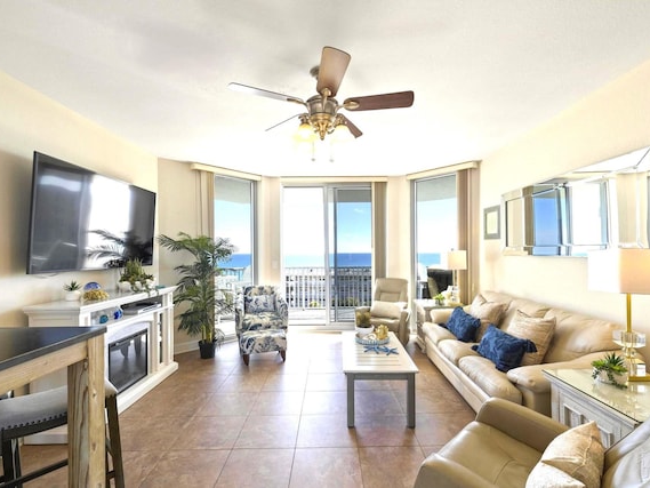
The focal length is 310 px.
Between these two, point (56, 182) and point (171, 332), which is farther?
point (171, 332)

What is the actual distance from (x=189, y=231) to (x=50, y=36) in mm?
2846

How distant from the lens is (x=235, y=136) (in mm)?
3373

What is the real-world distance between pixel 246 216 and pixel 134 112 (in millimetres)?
2533

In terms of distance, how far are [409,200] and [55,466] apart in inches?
189

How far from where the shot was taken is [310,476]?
6.30 feet

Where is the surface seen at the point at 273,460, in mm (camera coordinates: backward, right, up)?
(-2077, -341, -1444)

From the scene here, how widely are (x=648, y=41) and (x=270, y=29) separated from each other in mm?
2228

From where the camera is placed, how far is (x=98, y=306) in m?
2.50

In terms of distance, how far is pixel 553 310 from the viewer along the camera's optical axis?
2.74 m

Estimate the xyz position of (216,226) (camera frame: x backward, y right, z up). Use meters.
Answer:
(-4.74, -1.64, 0.26)

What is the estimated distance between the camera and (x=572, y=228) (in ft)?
8.56

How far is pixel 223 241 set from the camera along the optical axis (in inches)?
170

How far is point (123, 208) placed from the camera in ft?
10.5

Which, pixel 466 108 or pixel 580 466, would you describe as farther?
pixel 466 108

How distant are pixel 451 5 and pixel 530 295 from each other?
292cm

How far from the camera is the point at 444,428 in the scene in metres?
2.39

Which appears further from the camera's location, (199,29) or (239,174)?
(239,174)

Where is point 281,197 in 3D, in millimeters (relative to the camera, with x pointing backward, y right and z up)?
(-5288, -732, 801)

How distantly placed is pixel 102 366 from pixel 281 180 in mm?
4236

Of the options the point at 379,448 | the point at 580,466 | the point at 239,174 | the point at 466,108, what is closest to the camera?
the point at 580,466

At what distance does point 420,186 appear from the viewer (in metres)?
5.08

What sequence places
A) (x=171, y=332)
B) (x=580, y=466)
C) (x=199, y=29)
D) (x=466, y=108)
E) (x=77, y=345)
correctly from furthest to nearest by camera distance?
1. (x=171, y=332)
2. (x=466, y=108)
3. (x=199, y=29)
4. (x=77, y=345)
5. (x=580, y=466)
